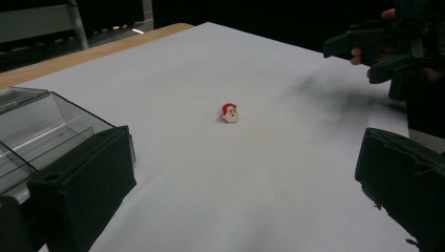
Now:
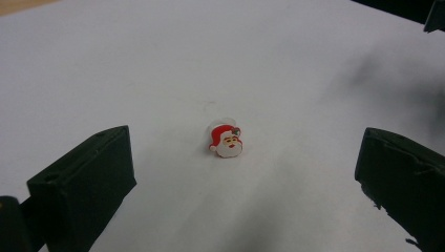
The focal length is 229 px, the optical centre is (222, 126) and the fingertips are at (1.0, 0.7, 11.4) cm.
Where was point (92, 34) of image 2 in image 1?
[141, 69]
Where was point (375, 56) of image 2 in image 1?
[313, 76]
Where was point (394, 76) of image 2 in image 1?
[324, 86]
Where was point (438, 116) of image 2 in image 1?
[347, 105]
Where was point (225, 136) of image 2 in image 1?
[229, 109]
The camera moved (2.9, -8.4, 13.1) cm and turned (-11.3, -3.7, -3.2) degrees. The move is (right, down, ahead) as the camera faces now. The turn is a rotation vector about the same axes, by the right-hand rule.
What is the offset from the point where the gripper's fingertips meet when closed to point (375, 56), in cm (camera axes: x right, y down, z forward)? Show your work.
In image 1: (313, 76)
Lens distortion: small
Without the rotation = (313, 76) rotated by (11.3, 3.7, 3.2) degrees = (342, 30)
Disparity in x = 342 − 375 = -33 px
Pixels from centre = 342 − 222 = 120 px
Depth = (focal length × move right − pixels from centre × move ahead) / disparity = (229 × 2.9 − 120 × 13.1) / (-33) = (664.1 − 1572) / (-33) = -907.9 / (-33) = 27.5 cm
Right of the camera ≈ 18.6 cm
Down from the camera ≈ -8.5 cm
Offset = (right, down, depth) − fingertips = (18.6, -8.5, 27.5) − (1.0, 0.7, 11.4) = (17.6, -9.2, 16.1) cm
Would the fingertips close on that exact spot? no
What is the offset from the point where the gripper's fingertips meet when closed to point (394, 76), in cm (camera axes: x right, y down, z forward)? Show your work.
In image 1: (324, 86)
Lens distortion: small
Without the rotation = (324, 86) rotated by (11.3, 3.7, 3.2) degrees = (352, 42)
Disparity in x = 352 − 394 = -42 px
Pixels from centre = 352 − 222 = 130 px
Depth = (focal length × move right − pixels from centre × move ahead) / disparity = (229 × 2.9 − 130 × 13.1) / (-42) = (664.1 − 1703) / (-42) = -1038.9 / (-42) = 24.7 cm
Right of the camera ≈ 18.7 cm
Down from the camera ≈ -5.5 cm
Offset = (right, down, depth) − fingertips = (18.7, -5.5, 24.7) − (1.0, 0.7, 11.4) = (17.7, -6.2, 13.3) cm
Would the fingertips close on that exact spot? no
